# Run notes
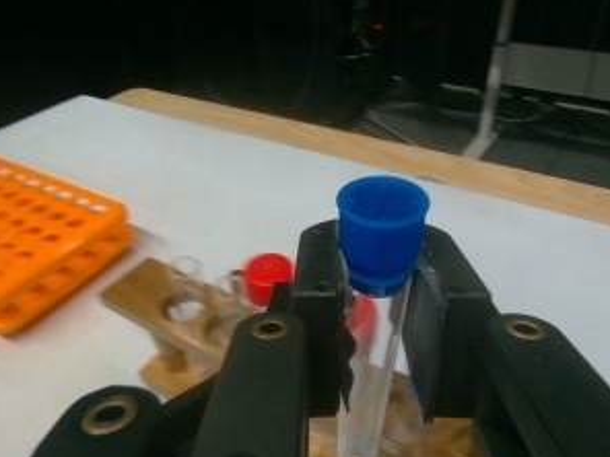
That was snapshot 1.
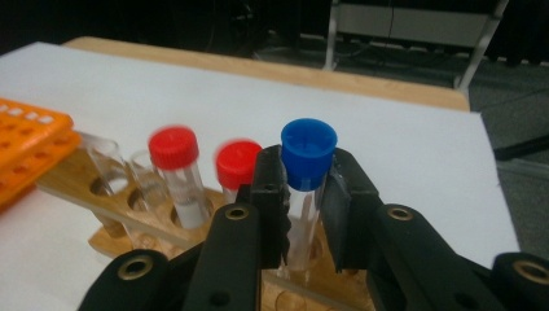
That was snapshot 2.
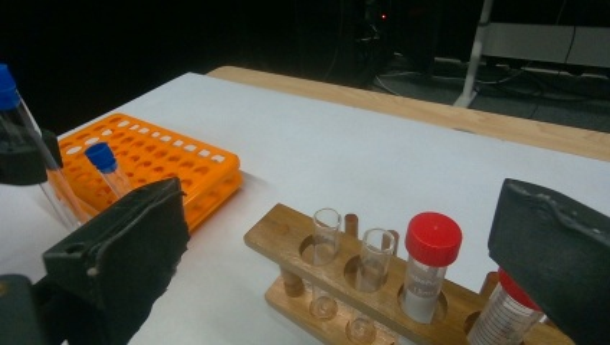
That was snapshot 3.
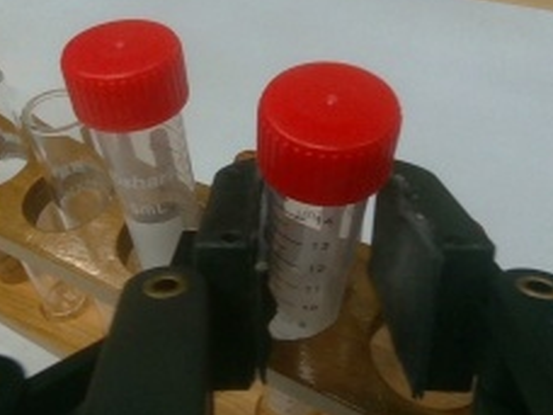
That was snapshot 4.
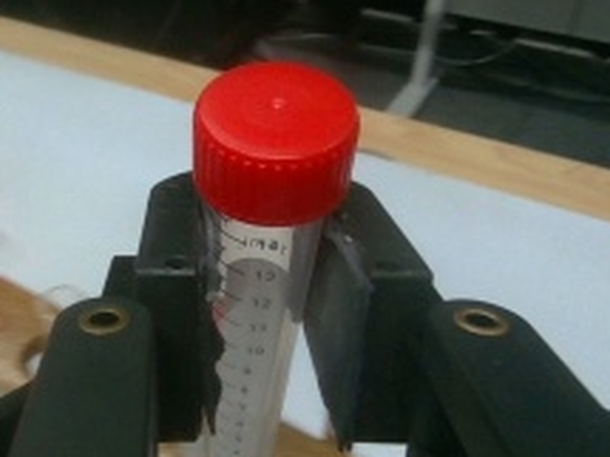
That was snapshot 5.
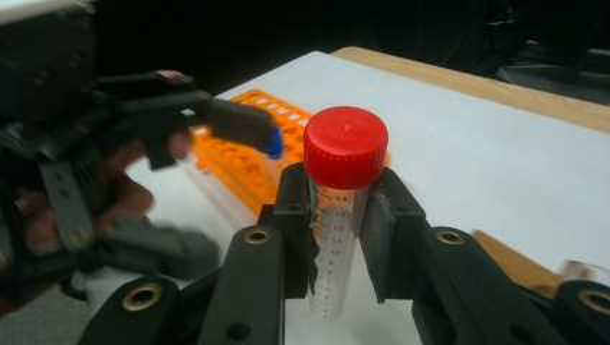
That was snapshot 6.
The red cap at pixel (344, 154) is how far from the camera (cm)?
6.3
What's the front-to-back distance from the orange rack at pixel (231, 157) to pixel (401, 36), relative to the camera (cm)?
118.2
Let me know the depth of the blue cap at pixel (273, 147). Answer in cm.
20.9
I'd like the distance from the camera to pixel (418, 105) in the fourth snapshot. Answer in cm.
27.4
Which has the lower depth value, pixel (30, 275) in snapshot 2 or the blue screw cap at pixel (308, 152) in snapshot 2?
blue screw cap at pixel (308, 152) in snapshot 2
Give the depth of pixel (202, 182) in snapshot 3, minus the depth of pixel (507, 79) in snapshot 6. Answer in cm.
-131.8
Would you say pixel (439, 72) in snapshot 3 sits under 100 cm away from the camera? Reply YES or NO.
NO
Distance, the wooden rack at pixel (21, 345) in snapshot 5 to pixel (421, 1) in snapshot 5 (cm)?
217.5
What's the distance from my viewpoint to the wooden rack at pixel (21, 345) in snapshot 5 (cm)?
19.6
